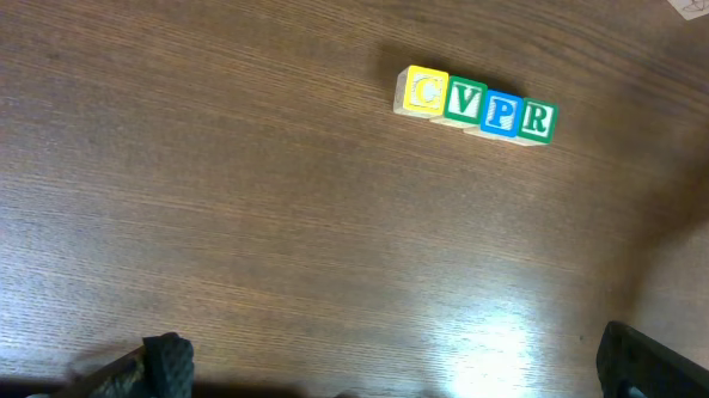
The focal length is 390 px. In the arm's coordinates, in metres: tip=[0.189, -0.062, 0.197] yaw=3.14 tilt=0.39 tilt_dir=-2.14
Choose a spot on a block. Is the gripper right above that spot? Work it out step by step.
Block: at (421, 83)
Where the gripper would land: (322, 225)
Error right in the image: about 0.068 m
Error up in the image: about 0.103 m
Image right, in the arm's axes = (cos(yaw), sin(yaw)) = (cos(3.14), sin(3.14)) = (-1.000, 0.002)
Image up, in the arm's axes = (-sin(yaw), cos(yaw)) = (-0.002, -1.000)
Move = error right * image right + error up * image up = 0.068 * (-1.000, 0.002) + 0.103 * (-0.002, -1.000) = (-0.068, -0.103) m
Goal = tip + move = (0.189, -0.062) + (-0.068, -0.103) = (0.121, -0.165) m
Distance to move = sqrt((-0.068)^2 + (-0.103)^2) = 0.123 m
Lined up (within 0.02 m)? 0.123 >= 0.02, so no
